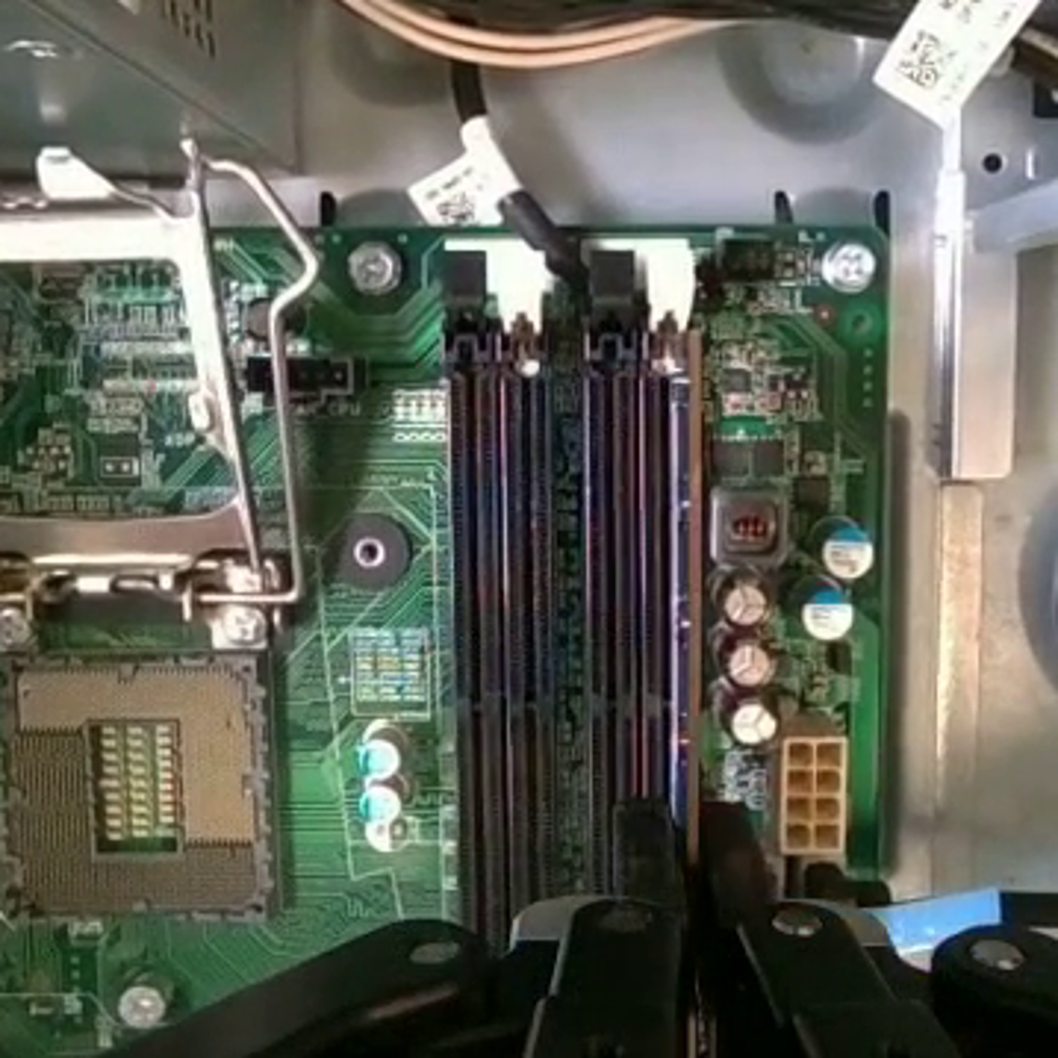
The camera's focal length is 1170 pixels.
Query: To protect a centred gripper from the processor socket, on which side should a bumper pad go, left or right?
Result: left
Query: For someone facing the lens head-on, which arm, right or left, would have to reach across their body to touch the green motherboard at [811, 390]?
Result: right
